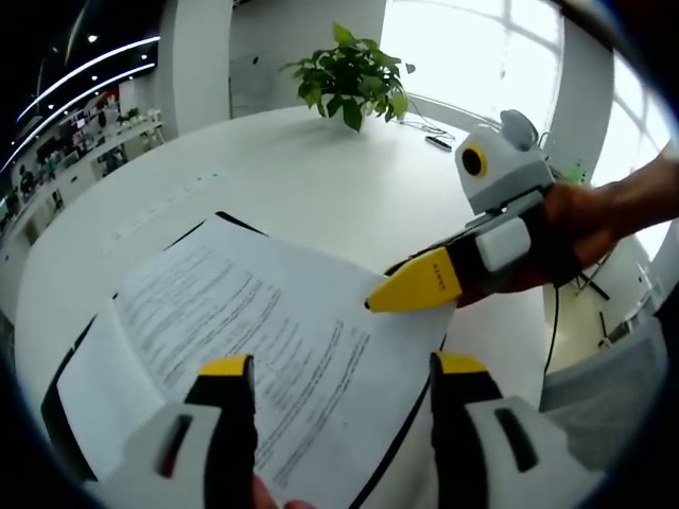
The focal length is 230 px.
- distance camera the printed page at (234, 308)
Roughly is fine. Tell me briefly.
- It's 175 mm away.
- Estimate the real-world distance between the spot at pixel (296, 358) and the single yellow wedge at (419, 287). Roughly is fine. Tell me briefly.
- They're about 103 mm apart.
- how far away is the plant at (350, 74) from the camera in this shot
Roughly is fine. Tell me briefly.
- I'd estimate 494 mm.
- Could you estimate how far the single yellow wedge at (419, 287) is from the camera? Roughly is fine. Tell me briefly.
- Around 110 mm.
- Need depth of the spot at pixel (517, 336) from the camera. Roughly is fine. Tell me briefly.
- 179 mm from the camera.
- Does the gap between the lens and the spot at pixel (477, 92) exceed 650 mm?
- yes
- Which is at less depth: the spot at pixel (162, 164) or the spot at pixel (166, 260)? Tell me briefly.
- The spot at pixel (166, 260) sits closer.
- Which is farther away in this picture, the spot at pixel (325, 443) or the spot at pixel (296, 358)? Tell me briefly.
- I think the spot at pixel (296, 358).
